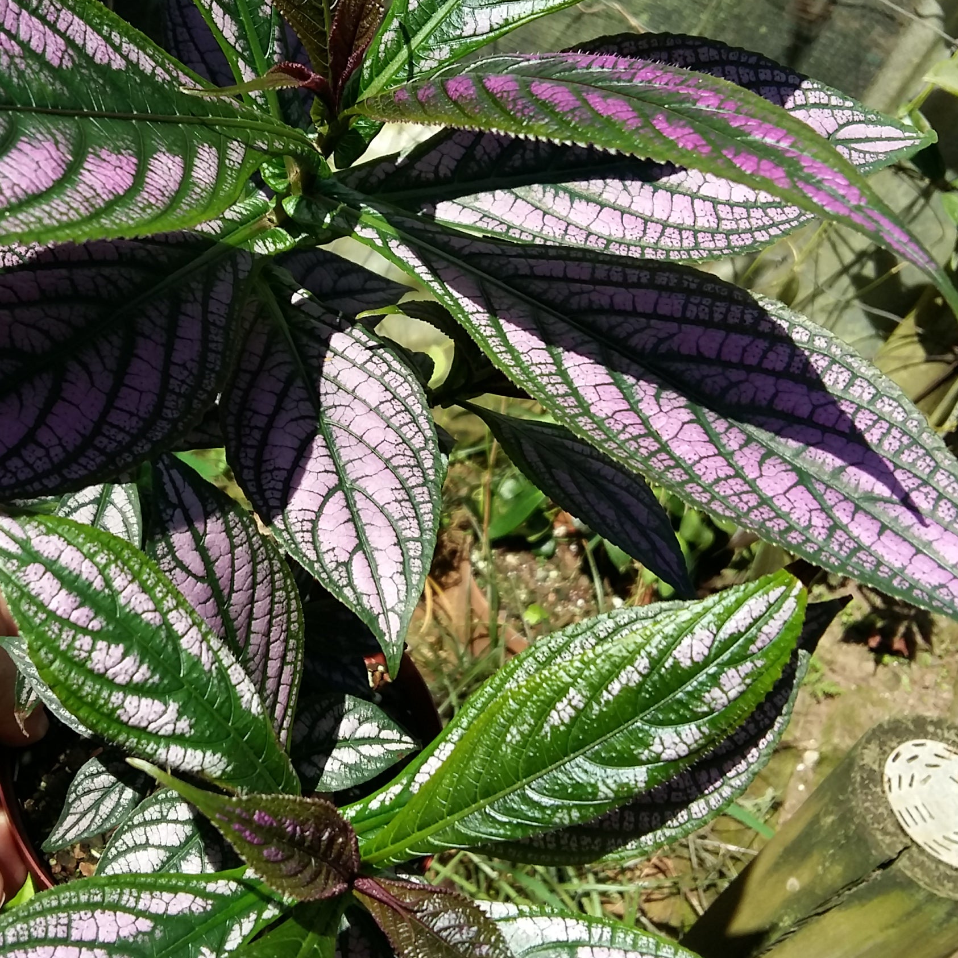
<question>Length of the narrow green leaf located at (x=587, y=721) (longest side)?
[A] 0.263 metres
[B] 0.123 metres</question>
<answer>[B]</answer>
<question>The narrow green leaf located at (x=587, y=721) width?
[A] 0.045 metres
[B] 0.023 metres
[C] 0.085 metres</question>
<answer>[A]</answer>
<question>For my depth test, please say which of the variegated leaf located at (x=663, y=133) and the narrow green leaf located at (x=587, y=721) is the farther object.
[A] the variegated leaf
[B] the narrow green leaf</question>
<answer>[B]</answer>
